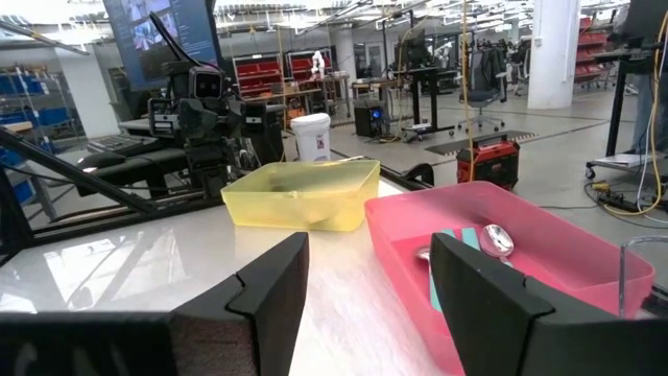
lens-to-pixel x=311, y=358 distance (millimeters) = 305
pixel x=532, y=211 distance to camera (millimeters) = 409
camera range to pixel x=197, y=41 (millimeters) = 1076
